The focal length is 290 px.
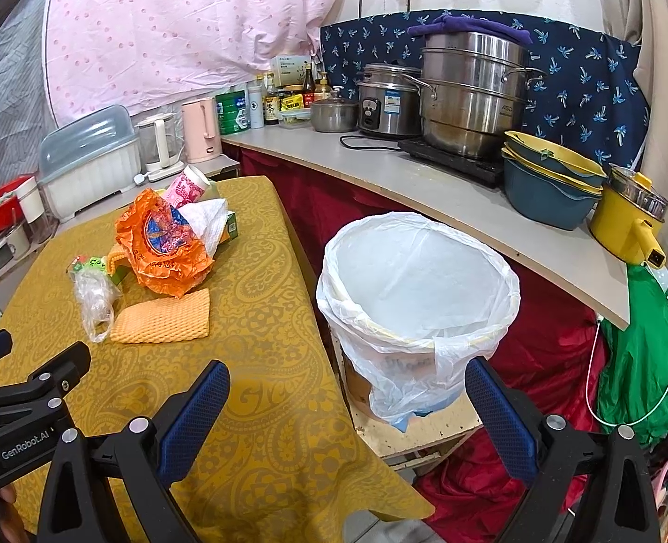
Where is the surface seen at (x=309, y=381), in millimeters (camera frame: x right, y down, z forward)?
(-23, 100, 252)

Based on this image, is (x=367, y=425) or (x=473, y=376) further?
(x=367, y=425)

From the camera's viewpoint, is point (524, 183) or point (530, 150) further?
point (524, 183)

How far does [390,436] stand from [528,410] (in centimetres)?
42.6

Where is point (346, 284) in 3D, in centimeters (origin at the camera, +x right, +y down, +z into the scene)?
(1.9, 1.9, 42.5)

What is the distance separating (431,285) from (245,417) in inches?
14.78

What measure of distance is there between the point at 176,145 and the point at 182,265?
898 millimetres

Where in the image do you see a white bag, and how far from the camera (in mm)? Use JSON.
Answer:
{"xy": [418, 286], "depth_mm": 496}

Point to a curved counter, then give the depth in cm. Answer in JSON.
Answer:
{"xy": [441, 182], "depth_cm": 56.8}

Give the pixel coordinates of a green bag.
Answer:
(642, 365)

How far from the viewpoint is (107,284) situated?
0.31 m

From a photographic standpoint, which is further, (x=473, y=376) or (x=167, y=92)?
(x=167, y=92)

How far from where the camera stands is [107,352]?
0.27 metres

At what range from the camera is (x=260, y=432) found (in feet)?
0.69

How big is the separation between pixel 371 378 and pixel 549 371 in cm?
50.9

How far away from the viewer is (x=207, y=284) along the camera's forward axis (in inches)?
14.08

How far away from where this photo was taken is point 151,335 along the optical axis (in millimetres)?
277

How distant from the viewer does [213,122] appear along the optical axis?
89.0 cm

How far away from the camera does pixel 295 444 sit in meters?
0.20

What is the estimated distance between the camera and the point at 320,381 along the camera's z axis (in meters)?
0.25
